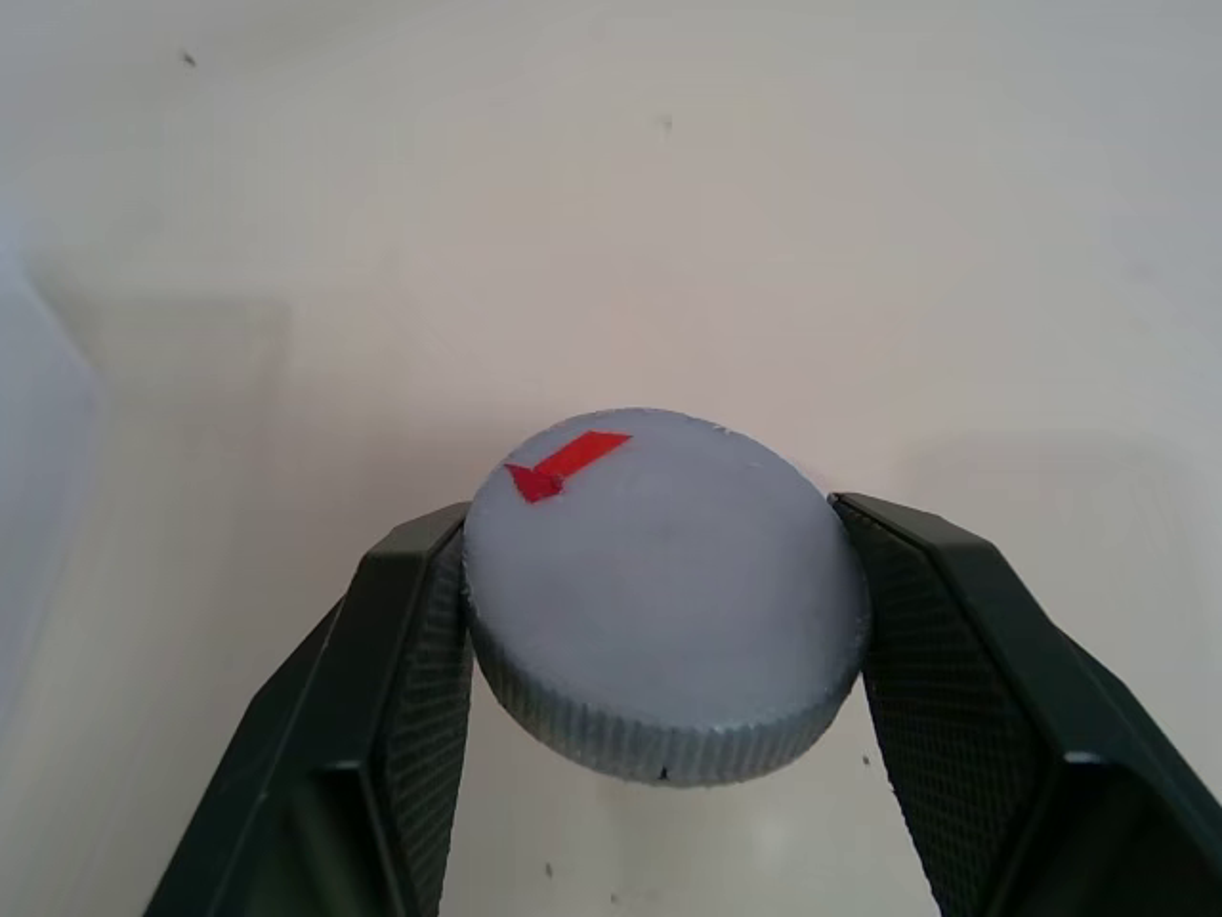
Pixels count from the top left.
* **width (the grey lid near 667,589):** 5 centimeters.
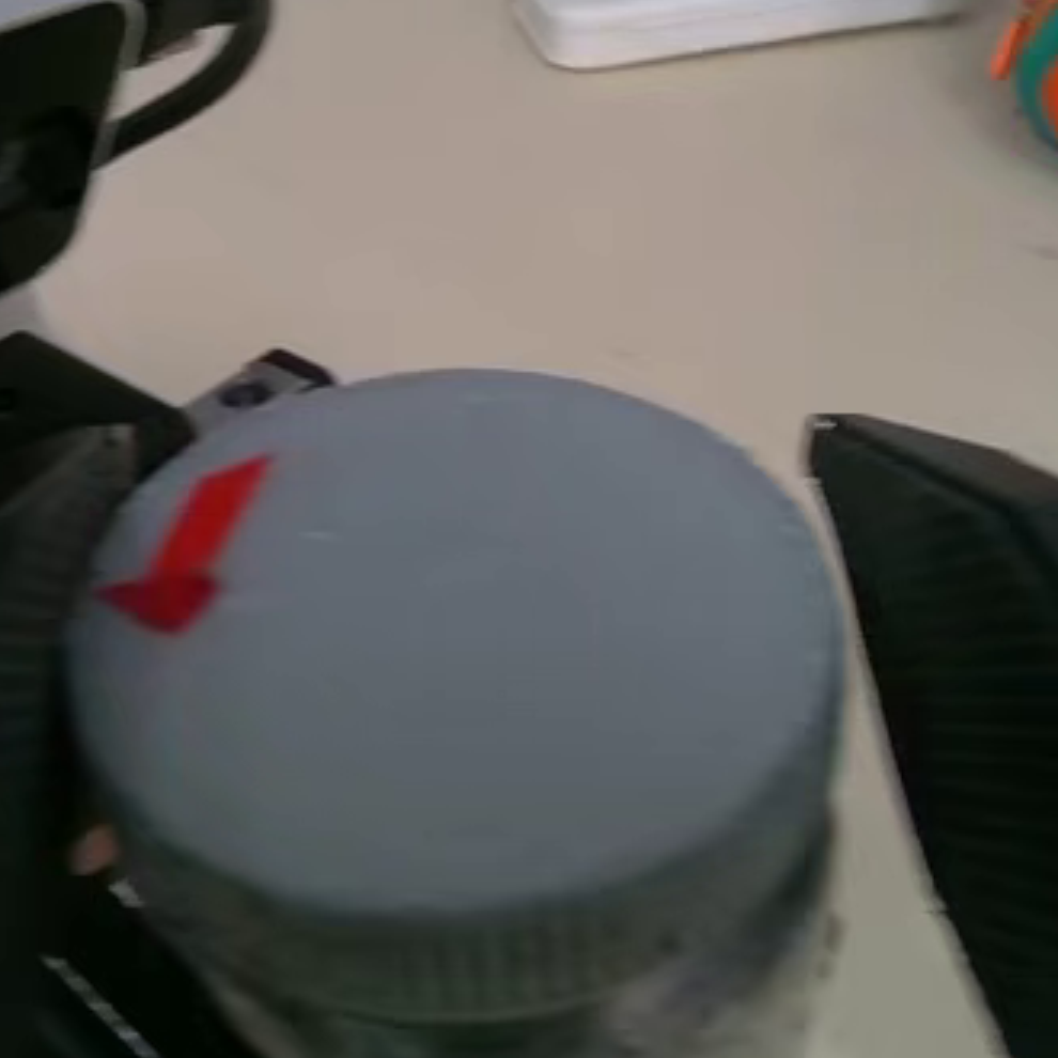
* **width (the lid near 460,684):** 5 centimeters.
